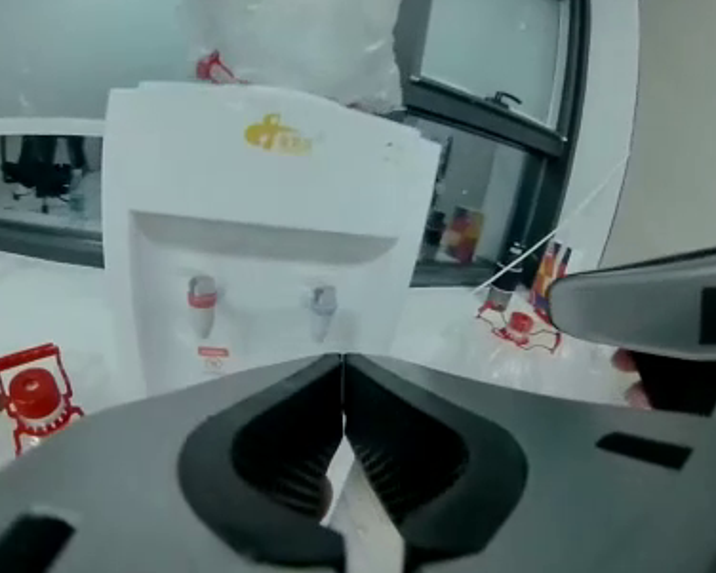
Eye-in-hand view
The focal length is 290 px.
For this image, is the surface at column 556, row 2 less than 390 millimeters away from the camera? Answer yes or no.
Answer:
No.
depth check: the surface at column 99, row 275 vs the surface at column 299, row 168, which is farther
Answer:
The surface at column 99, row 275.
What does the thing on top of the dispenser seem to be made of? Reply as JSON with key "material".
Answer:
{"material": "clear plastic"}
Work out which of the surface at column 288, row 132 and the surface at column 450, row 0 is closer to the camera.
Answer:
The surface at column 288, row 132.
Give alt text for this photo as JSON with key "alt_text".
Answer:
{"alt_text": "Wrist-camera view of a white water dispenser with two taps, with dark-framed windows behind it and a gripper in the foreground."}
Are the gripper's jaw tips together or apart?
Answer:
The tips of the gripper's jaws are together.
